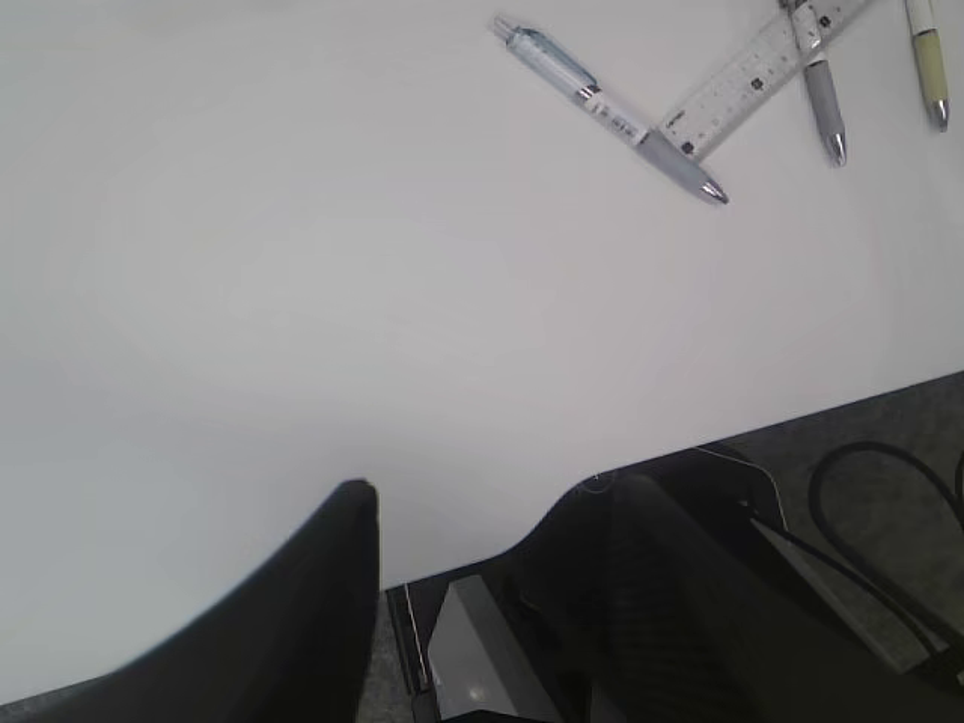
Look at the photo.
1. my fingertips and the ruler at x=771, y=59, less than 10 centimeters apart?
no
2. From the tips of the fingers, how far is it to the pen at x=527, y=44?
30.6 centimeters in a straight line.
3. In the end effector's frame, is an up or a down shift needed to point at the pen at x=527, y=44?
Go up.
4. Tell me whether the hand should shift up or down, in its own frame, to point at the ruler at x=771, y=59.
Go up.
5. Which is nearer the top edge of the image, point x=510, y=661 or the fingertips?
The fingertips are nearer the top of the image than point x=510, y=661.
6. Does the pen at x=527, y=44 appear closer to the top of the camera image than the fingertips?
Yes.
